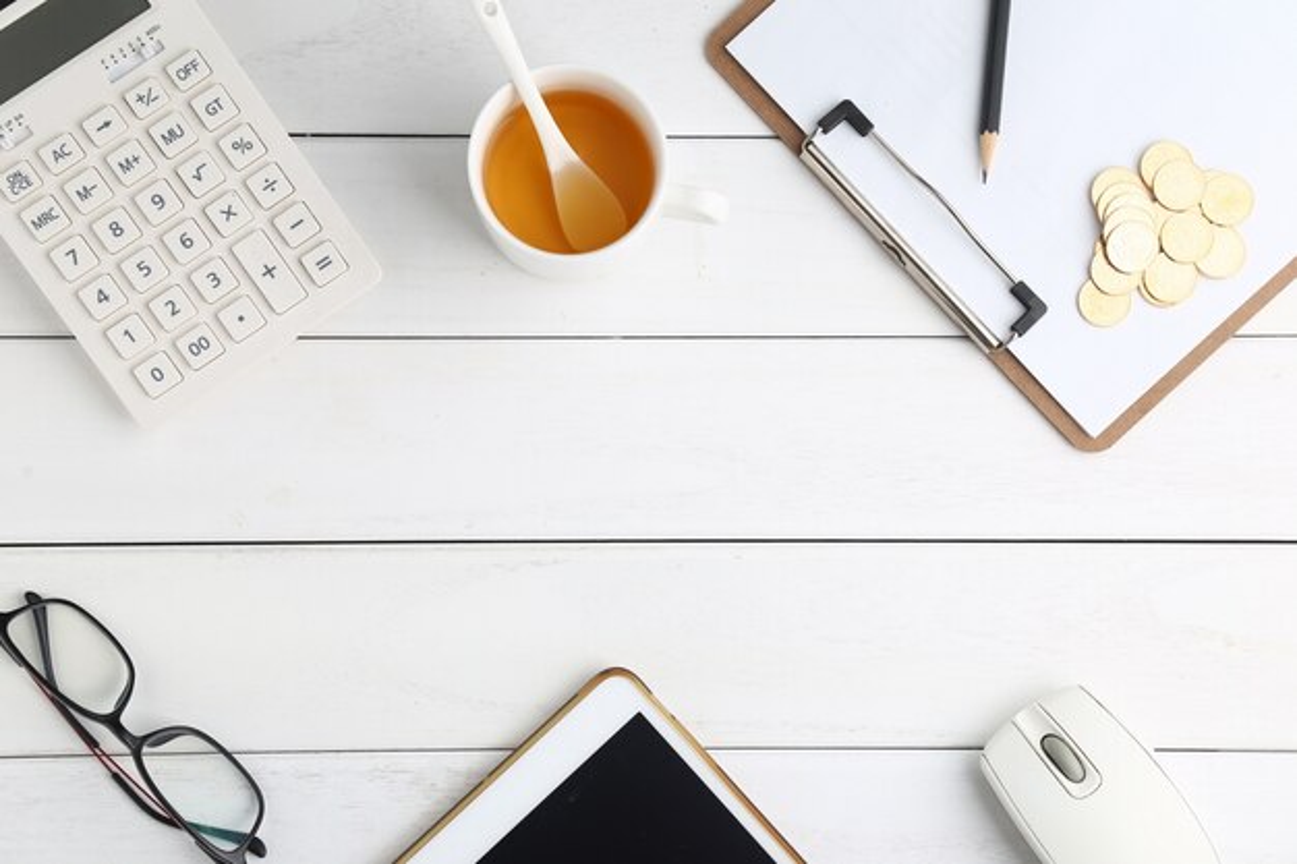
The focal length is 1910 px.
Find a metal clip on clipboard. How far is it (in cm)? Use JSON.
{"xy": [900, 241], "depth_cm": 77.1}
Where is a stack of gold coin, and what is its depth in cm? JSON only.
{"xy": [1163, 233], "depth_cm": 77.2}
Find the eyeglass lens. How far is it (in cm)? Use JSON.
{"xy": [204, 788], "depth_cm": 76.2}
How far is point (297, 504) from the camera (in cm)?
76.9
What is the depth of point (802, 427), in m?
0.779
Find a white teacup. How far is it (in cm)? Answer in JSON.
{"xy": [659, 183], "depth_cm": 71.9}
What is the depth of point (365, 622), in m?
0.768
